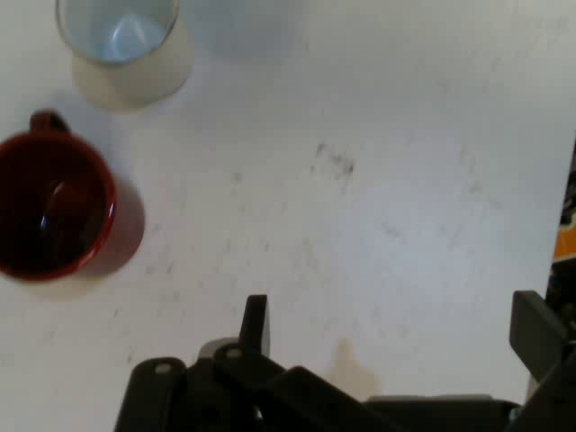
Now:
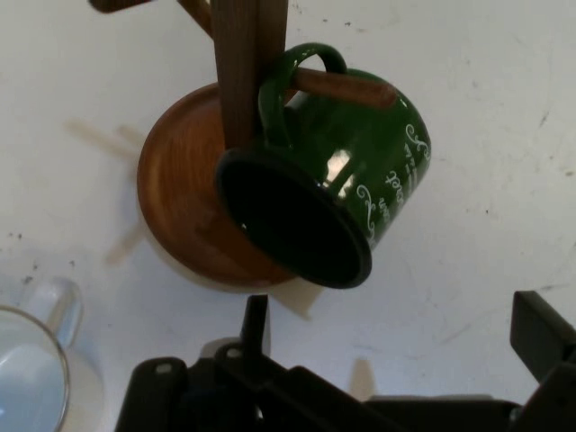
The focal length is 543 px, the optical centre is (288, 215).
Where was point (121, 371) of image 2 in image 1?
[198, 28]
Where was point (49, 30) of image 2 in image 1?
out of view
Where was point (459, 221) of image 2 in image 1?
out of view
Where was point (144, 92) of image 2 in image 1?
out of view
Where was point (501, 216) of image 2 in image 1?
out of view
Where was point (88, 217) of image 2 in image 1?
out of view
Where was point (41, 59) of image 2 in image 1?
out of view
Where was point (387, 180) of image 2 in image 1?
out of view
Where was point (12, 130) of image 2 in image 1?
out of view
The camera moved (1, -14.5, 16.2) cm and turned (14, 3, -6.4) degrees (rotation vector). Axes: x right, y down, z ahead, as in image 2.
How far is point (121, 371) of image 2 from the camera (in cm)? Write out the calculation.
Match in image 1: (198, 28)
Lens distortion: small
Without the rotation = (198, 28) rotated by (-14, -3, 6.4) degrees = (187, 156)
Parallax in y = 156 - 371 = -215 px
Pixels from centre = 156 - 215 = -59 px
Depth = (focal length * move down - pixels from centre * move ahead) / parallax = (543 * (-14.5) - (-59) * 16.2) / (-215) = (-7873.5 - (-955.8)) / (-215) = -6917.7 / (-215) = 32.2 cm
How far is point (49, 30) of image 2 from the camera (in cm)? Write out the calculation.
Match in image 1: out of view, so can't triangulate
Depth ~ 42.3 cm
